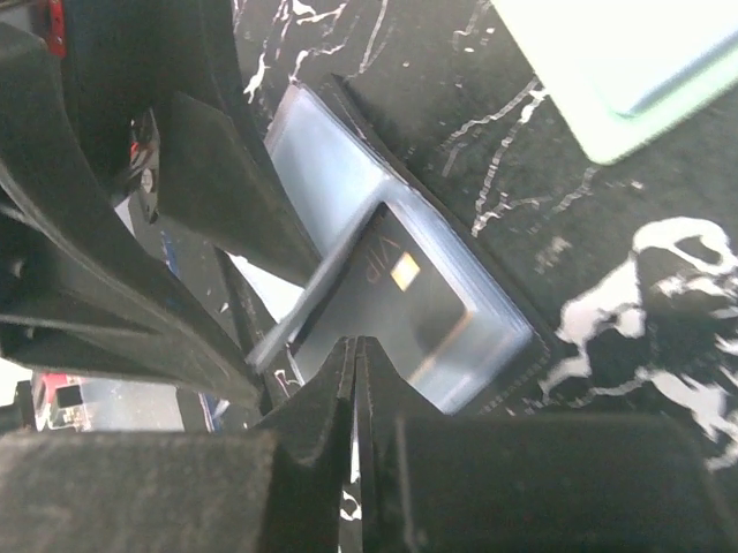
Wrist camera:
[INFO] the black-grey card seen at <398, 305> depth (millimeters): 170
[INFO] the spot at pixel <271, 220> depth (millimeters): 191
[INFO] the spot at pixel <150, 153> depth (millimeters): 182
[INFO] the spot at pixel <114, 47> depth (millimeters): 141
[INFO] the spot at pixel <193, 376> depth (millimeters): 159
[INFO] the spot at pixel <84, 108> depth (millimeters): 142
